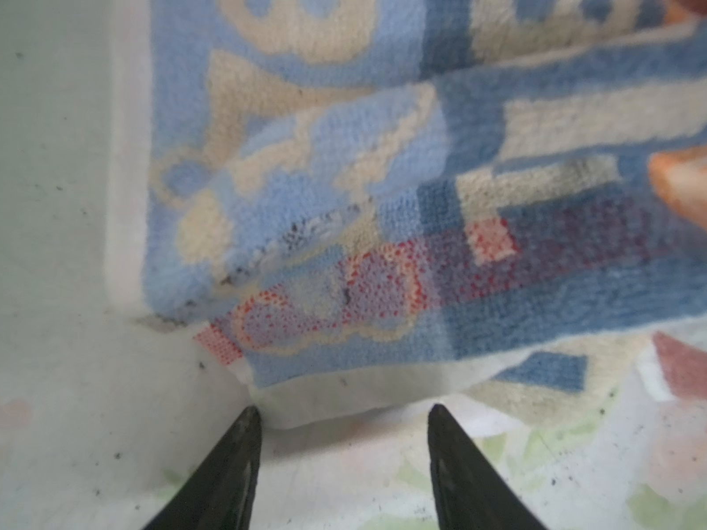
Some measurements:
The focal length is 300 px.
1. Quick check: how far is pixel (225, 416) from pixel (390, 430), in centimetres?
My estimate is 5.7 cm.
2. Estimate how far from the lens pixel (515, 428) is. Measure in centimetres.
Around 11.9 cm.
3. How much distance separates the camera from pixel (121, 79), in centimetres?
The depth is 8.1 cm.
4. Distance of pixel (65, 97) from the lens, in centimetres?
7.9 cm from the camera.
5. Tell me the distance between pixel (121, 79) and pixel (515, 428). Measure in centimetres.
That's roughly 17.2 cm.
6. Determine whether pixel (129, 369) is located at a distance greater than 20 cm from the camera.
no
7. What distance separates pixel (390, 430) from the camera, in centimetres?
About 10.9 cm from the camera.
